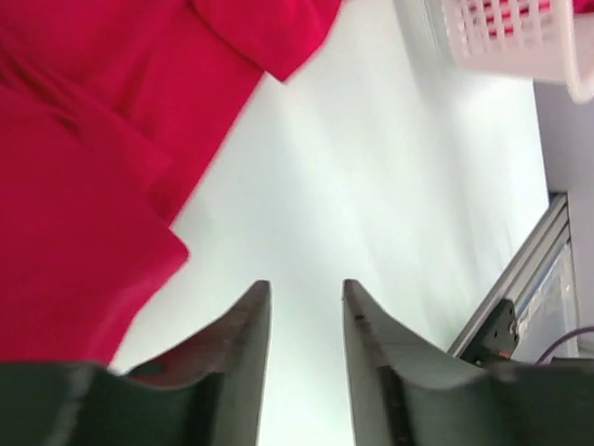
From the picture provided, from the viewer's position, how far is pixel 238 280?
244mm

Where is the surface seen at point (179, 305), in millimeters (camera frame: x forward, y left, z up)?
(221, 62, -43)

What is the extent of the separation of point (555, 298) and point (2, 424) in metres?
0.686

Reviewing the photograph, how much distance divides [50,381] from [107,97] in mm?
168

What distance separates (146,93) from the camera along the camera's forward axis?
0.191 meters

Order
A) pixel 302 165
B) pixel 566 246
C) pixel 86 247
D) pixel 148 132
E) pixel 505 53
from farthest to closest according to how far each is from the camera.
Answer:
pixel 566 246
pixel 505 53
pixel 302 165
pixel 148 132
pixel 86 247

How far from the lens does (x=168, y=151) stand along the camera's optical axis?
0.202 meters

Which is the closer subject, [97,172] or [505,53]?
[97,172]

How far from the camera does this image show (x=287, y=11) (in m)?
0.224

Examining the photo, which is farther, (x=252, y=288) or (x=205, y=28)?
(x=205, y=28)

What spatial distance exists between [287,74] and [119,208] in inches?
4.57

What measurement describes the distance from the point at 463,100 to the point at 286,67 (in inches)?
9.02

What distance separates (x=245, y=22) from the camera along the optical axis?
216 millimetres

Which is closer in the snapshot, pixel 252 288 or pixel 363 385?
pixel 363 385

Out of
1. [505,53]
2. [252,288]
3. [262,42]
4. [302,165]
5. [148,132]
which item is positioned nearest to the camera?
[252,288]

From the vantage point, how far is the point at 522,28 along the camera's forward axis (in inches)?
11.70

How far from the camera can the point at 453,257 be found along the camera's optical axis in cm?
40.0

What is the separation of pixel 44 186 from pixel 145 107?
2.19 inches

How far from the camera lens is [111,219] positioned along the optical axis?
16.8 cm

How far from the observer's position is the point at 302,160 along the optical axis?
270 millimetres

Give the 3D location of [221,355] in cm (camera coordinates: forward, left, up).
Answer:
(8.2, 1.5, -2.6)

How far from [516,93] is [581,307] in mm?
403

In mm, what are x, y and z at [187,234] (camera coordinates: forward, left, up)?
(222, 57, -6)
